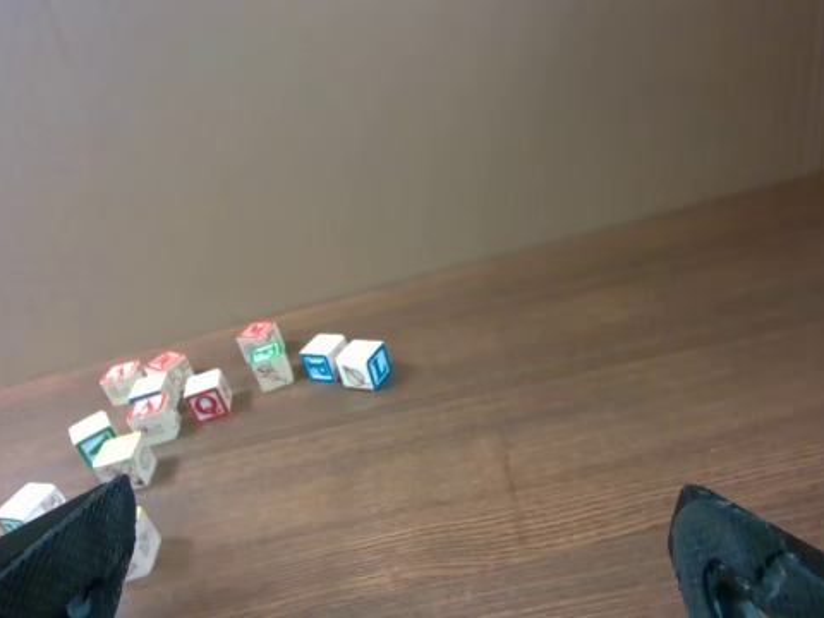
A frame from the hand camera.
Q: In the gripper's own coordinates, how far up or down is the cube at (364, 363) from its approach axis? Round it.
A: Down 0.15 meters
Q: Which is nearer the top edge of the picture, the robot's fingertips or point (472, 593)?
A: The robot's fingertips
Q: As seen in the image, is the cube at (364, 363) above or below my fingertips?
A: Above
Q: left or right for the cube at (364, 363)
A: Left
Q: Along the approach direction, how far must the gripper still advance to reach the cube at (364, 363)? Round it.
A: Approx. 0.31 meters
